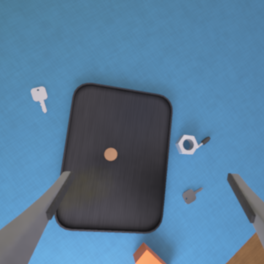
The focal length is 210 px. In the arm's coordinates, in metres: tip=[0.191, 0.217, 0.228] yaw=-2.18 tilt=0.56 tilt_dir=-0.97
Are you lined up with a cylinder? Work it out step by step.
Cylinder: at (111, 154)
Spot straight below the gripper: (116, 159)
Error right in the picture ≈ -0.013 m
Error up in the picture ≈ 0.010 m
Picture right, in the arm's axes = (cos(yaw), sin(yaw)) = (cos(-2.18), sin(-2.18)) = (-0.572, -0.820)
Picture up, in the arm's axes = (-sin(yaw), cos(yaw)) = (0.820, -0.572)
Move = error right · picture right + error up · picture up = -0.013 · (-0.572, -0.820) + 0.010 · (0.820, -0.572) = (0.016, 0.005) m
New position = tip + move = (0.191, 0.217) + (0.016, 0.005) = (0.207, 0.222) m
Distance to move = √(0.016² + 0.005²) = 0.017 m
Lined up (within 0.02 m)? 0.017 < 0.02, so yes
